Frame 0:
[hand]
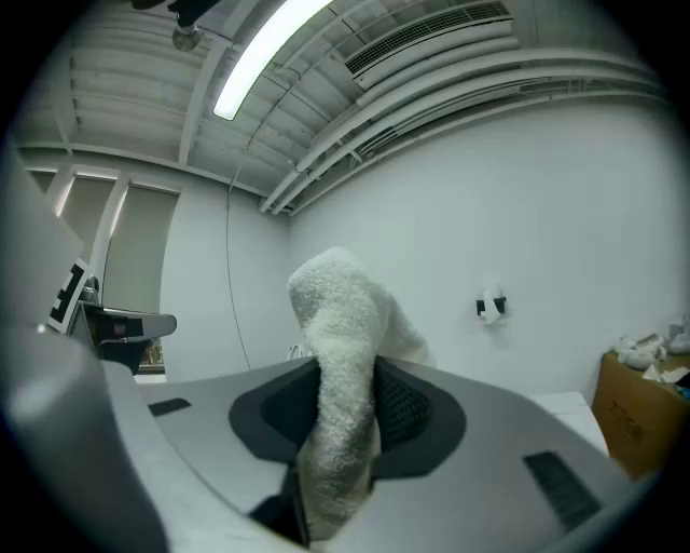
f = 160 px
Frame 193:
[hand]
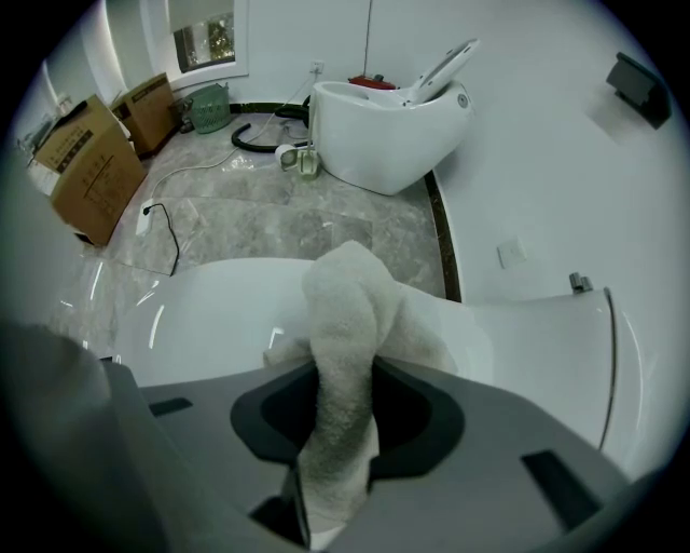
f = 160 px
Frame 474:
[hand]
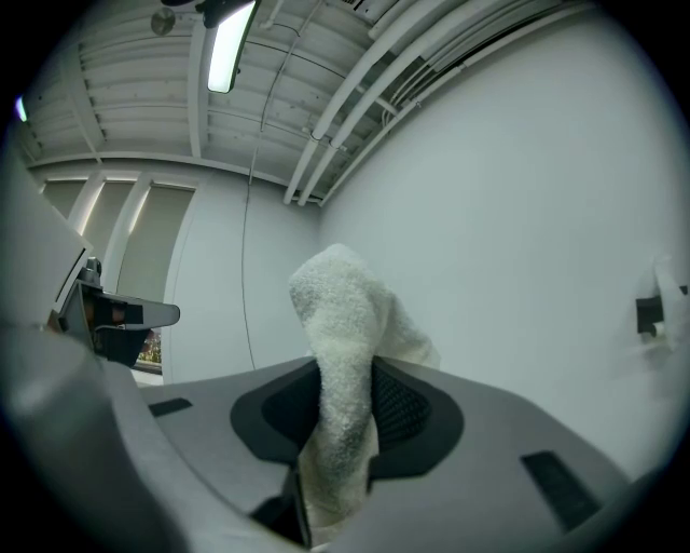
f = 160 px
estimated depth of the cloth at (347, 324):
100 mm
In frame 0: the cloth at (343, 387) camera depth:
86 mm
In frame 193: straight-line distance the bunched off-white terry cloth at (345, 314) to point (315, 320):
20 mm
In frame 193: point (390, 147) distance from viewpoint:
521 mm
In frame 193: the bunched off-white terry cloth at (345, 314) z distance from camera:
96 mm
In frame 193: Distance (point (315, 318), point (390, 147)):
705 mm
